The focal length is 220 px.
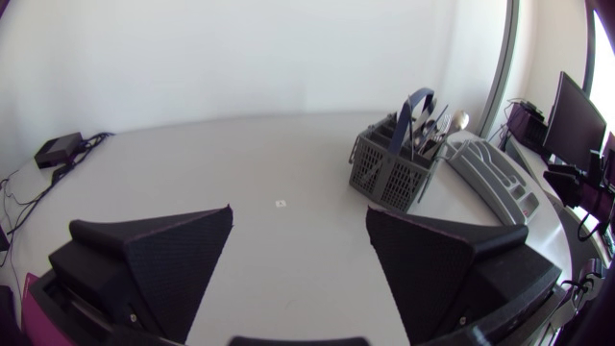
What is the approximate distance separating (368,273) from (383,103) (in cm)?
69.6

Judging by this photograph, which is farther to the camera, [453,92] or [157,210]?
[453,92]

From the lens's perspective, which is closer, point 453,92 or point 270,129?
point 270,129

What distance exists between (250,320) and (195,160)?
0.383m

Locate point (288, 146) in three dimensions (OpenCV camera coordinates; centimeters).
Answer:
(-2.5, -2.7, 56.6)

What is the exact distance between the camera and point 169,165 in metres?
0.462

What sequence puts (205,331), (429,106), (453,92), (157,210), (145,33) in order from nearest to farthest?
(205,331) → (157,210) → (429,106) → (145,33) → (453,92)

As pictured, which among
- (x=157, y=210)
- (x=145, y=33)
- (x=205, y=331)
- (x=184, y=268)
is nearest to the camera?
(x=184, y=268)

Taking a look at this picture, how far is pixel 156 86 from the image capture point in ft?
1.787

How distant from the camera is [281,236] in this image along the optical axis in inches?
13.36

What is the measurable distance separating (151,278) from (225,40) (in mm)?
640

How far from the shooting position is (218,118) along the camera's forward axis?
0.674m

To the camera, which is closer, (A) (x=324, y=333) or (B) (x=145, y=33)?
(A) (x=324, y=333)

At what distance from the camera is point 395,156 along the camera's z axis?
0.348 metres

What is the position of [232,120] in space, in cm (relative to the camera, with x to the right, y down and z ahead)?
(-21.2, -11.6, 66.7)

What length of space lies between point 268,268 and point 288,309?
72mm

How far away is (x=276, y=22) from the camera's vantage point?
1.803ft

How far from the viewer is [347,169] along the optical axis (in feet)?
1.637

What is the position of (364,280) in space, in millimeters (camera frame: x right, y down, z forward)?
(99, 184, 278)

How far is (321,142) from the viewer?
1.943ft

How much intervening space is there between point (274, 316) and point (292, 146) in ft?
1.355

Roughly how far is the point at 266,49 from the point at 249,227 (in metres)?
0.502

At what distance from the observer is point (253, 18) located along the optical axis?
1.723ft
